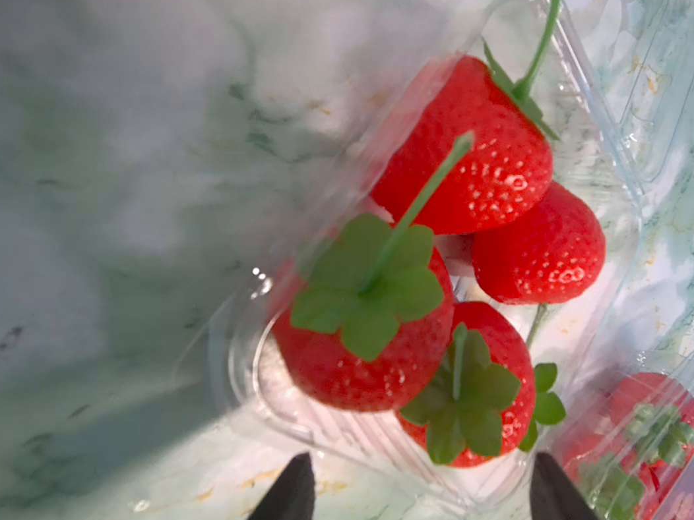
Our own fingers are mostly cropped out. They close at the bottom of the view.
Along the gripper's forward direction, how far do the fingertips have left to the corner strawberry seen at <479, 422>? I need it in cm. Answer in JSON.
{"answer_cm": 1.8}
Looking at the gripper, is the corner strawberry seen at <479, 422> off to its left or its right? Answer in JSON.
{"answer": "right"}
